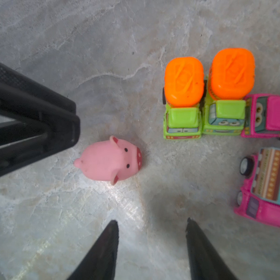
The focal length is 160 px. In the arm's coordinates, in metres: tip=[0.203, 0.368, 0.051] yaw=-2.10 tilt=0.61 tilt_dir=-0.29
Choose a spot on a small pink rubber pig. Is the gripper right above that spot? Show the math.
Small pink rubber pig: pixel (107, 160)
Going straight down, the gripper lands at: (158, 210)
Gap right in the image ≈ -0.034 m
Gap up in the image ≈ 0.039 m
Image right, in the arm's axes = (cos(yaw), sin(yaw)) = (cos(-2.10), sin(-2.10)) = (-0.505, -0.863)
Image up, in the arm's axes = (-sin(yaw), cos(yaw)) = (0.863, -0.505)
Move = gap right × image right + gap up × image up = -0.034 × (-0.505, -0.863) + 0.039 × (0.863, -0.505) = (0.051, 0.010) m
Target = tip + move = (0.203, 0.368) + (0.051, 0.010) = (0.254, 0.378) m
Length of the move = √(0.051² + 0.010²) = 0.052 m
Lined up (within 0.02 m)? 0.052 ≥ 0.02, so no
